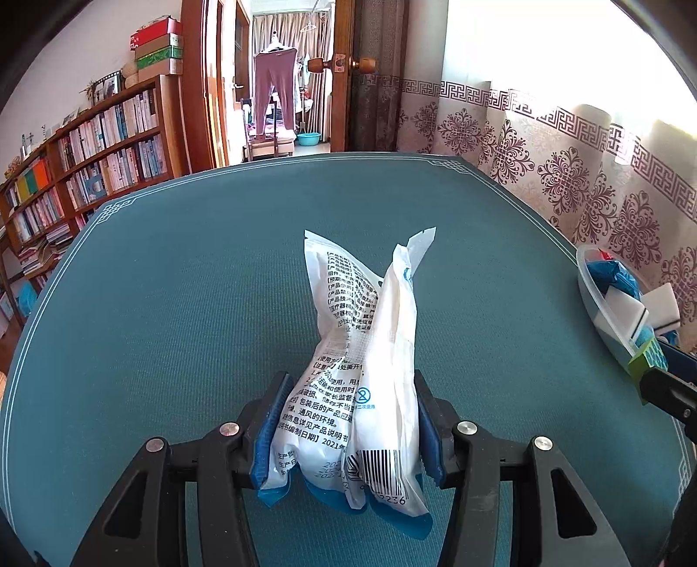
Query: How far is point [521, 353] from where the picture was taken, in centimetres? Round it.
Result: approximately 17 centimetres
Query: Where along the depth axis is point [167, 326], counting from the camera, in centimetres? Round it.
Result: approximately 17 centimetres
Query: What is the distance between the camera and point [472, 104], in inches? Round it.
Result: approximately 20 inches
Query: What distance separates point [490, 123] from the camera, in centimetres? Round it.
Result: approximately 44 centimetres
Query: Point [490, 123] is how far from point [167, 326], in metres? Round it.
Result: approximately 0.69 metres
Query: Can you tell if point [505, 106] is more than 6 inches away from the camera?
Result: yes
